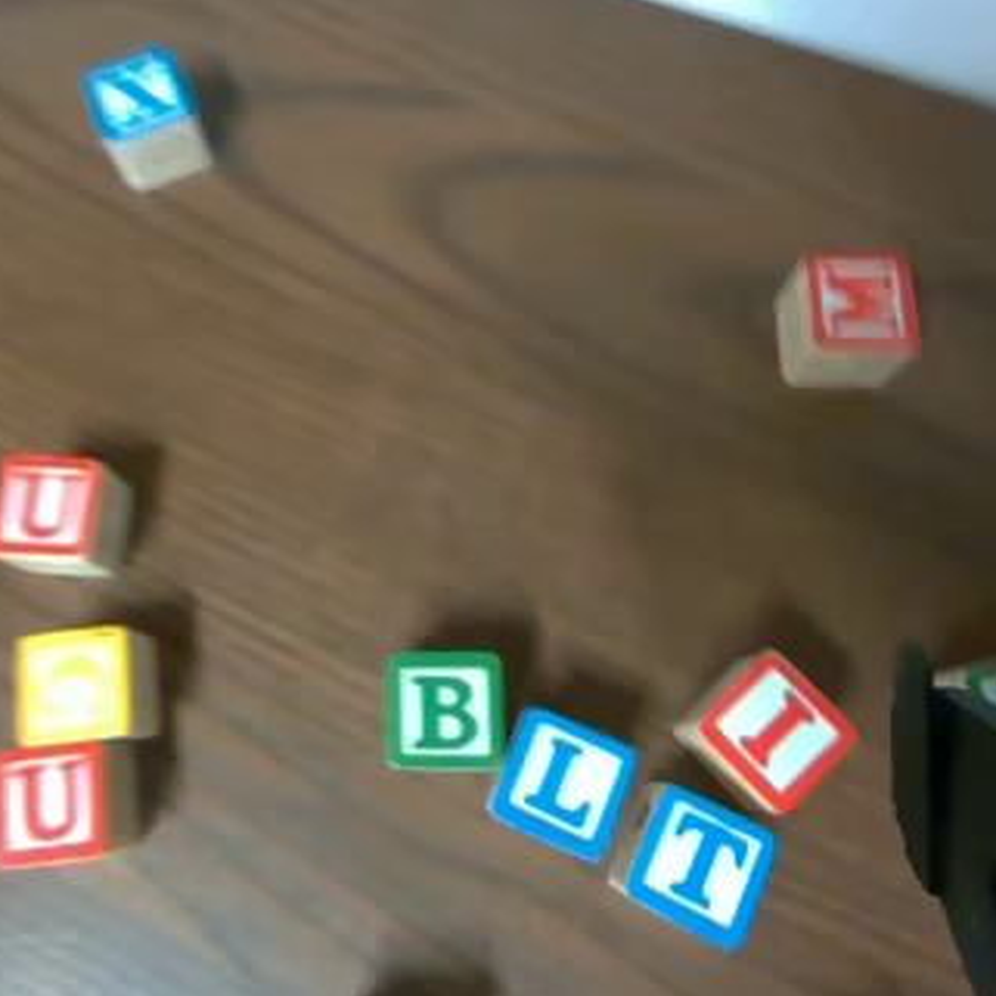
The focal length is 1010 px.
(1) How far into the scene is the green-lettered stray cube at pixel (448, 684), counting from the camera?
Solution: Depth: 26.8 cm.
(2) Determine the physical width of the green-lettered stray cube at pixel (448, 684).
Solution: About 3.0 cm.
